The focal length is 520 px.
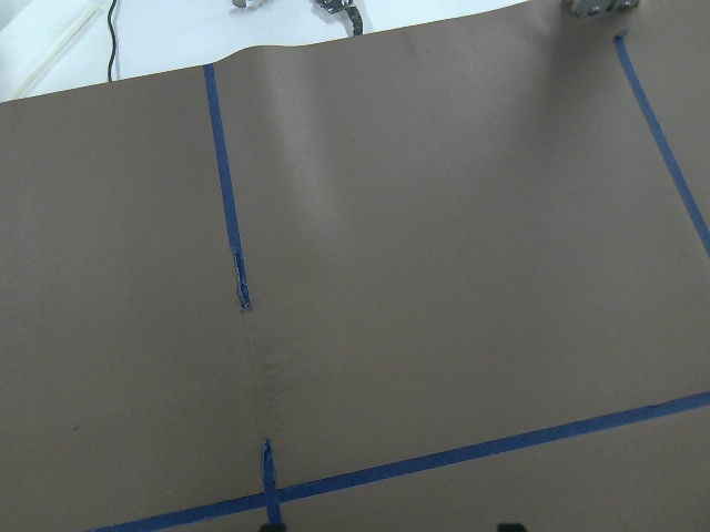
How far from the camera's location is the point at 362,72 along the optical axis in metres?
0.51

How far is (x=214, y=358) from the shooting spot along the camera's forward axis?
42.3 cm

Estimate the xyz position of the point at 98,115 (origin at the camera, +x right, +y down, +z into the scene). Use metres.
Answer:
(-0.248, -0.148, 0.497)

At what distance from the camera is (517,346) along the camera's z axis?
1.378ft

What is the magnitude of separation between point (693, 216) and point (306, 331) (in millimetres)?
351

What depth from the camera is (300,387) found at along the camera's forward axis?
1.359ft

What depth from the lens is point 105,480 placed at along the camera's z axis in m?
0.40

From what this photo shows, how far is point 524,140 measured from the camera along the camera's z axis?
0.48 m

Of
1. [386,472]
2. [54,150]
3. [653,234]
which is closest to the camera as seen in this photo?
[386,472]

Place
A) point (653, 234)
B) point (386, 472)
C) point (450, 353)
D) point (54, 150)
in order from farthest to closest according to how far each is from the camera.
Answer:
point (54, 150), point (653, 234), point (450, 353), point (386, 472)

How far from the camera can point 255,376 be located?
1.370 ft

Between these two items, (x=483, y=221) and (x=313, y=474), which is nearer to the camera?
(x=313, y=474)

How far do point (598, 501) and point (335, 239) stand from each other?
28.9 cm

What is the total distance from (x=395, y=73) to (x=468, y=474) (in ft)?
1.21

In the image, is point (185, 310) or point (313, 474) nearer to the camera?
point (313, 474)

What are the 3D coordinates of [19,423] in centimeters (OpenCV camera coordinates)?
(-26.8, 12.3, 40.9)

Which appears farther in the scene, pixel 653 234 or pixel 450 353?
pixel 653 234

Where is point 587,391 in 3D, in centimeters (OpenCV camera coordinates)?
(18.3, 9.7, 40.7)

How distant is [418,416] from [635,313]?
19.9cm

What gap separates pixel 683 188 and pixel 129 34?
640mm

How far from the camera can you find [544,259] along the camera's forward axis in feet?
1.45

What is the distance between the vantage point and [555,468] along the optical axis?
39.1 cm

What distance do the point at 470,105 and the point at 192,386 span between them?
1.168 ft
